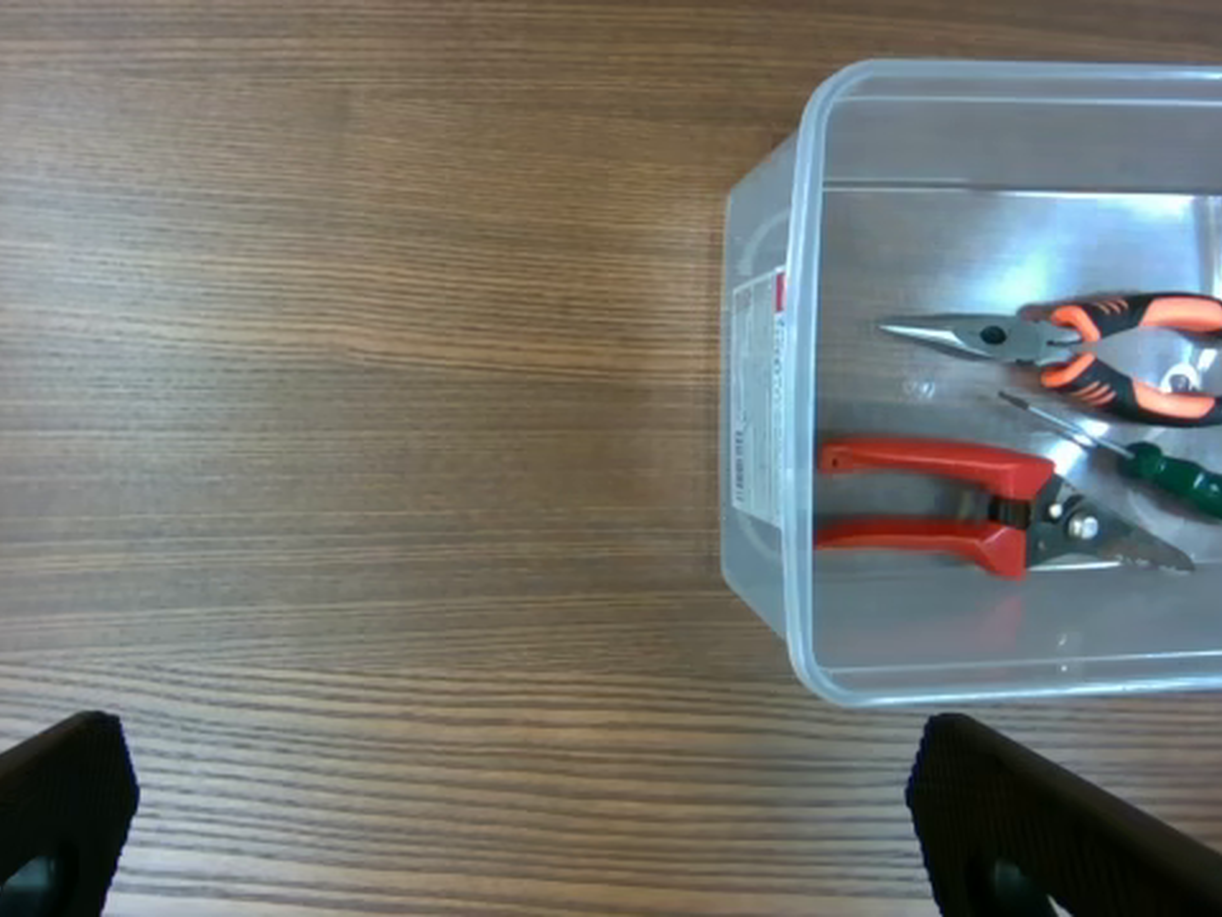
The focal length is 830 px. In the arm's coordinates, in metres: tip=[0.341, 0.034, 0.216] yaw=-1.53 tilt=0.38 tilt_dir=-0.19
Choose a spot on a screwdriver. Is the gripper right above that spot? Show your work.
Screwdriver: pixel (1220, 495)
Spot straight below the gripper: (474, 495)
Offset right in the image ~ 0.311 m
Offset up in the image ~ -0.001 m
Image right, in the arm's axes = (cos(yaw), sin(yaw)) = (cos(-1.53), sin(-1.53)) = (0.041, -0.999)
Image up, in the arm's axes = (-sin(yaw), cos(yaw)) = (0.999, 0.041)
Move = offset right * image right + offset up * image up = 0.311 * (0.041, -0.999) + (-0.001) * (0.999, 0.041) = (0.012, -0.311) m
Target = tip + move = (0.341, 0.034) + (0.012, -0.311) = (0.353, -0.277) m
Distance to move = sqrt(0.012**2 + (-0.311)**2) = 0.311 m
Lined up (within 0.02 m)? 0.311 >= 0.02, so no
